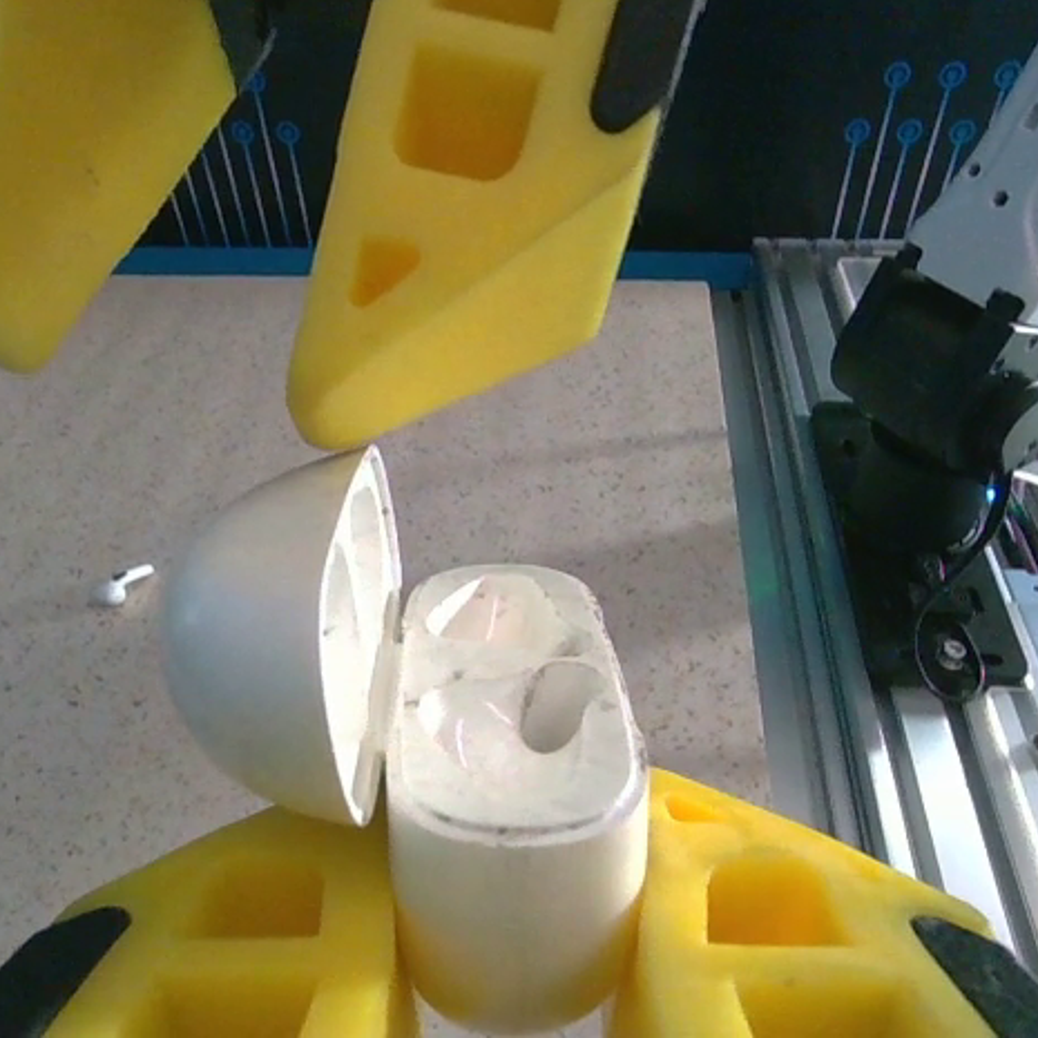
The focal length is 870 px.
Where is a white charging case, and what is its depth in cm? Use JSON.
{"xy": [516, 838], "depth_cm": 5.7}
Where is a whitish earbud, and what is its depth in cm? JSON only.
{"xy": [121, 588], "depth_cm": 45.0}
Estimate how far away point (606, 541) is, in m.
0.469
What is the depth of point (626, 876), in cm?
6.1
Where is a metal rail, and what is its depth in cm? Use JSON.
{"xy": [795, 637], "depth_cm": 43.1}
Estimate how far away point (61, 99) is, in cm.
8.0
